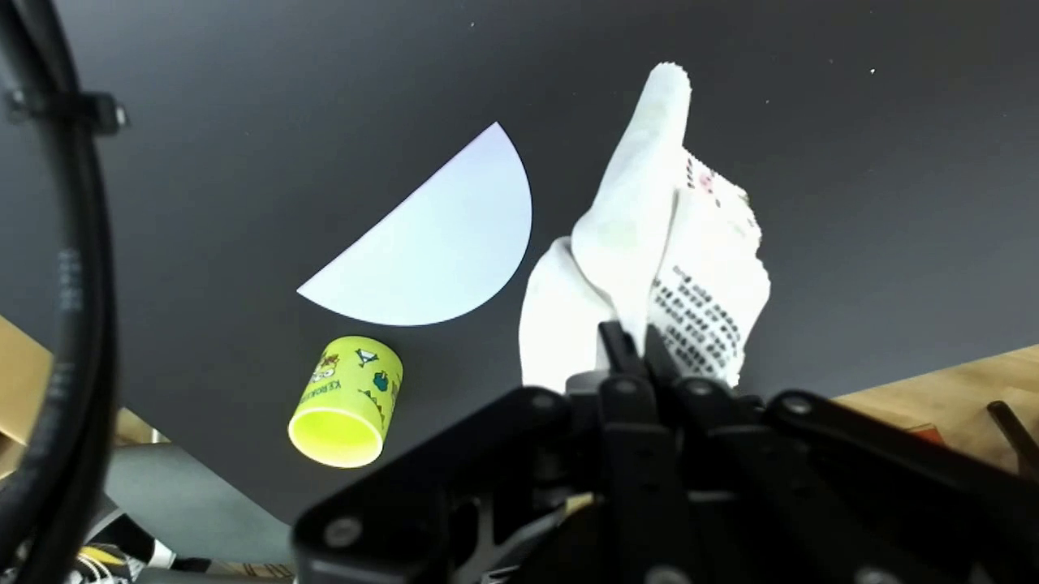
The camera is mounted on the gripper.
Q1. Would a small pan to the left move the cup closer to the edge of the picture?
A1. No

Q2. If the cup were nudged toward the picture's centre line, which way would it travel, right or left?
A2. Right

